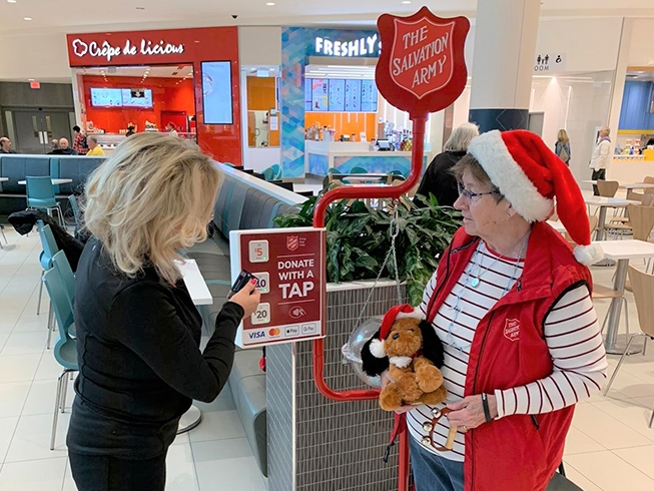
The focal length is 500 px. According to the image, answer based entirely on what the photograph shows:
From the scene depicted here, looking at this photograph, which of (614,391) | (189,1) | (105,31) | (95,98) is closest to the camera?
(614,391)

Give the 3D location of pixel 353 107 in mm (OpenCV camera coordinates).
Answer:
(742, -3925, 14265)

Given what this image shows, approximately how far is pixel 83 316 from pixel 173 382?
27 cm

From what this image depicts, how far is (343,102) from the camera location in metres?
14.1

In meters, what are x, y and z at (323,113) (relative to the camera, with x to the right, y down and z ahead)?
(-0.09, -3.83, 14.56)

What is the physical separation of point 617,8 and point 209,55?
9229 mm

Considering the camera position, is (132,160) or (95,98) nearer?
(132,160)

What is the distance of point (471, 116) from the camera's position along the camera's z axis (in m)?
5.05

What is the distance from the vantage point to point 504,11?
4.57m

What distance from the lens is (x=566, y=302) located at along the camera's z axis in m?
1.19

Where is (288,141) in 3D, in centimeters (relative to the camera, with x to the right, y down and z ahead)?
(-98, -268, 1292)

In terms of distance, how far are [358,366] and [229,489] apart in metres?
1.40

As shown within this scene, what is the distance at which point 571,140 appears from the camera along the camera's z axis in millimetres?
12307

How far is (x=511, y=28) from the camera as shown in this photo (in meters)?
4.59

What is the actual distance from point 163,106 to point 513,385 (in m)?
18.7

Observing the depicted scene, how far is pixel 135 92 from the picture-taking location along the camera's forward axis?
16991mm

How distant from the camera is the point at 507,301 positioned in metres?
1.23

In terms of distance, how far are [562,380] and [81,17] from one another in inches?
533

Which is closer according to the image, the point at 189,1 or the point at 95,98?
the point at 189,1

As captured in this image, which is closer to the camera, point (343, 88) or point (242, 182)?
point (242, 182)

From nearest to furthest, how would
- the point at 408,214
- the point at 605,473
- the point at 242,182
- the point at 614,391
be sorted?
the point at 408,214
the point at 605,473
the point at 614,391
the point at 242,182

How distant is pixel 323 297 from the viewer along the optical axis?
1.66m

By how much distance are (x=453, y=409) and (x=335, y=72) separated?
518 inches
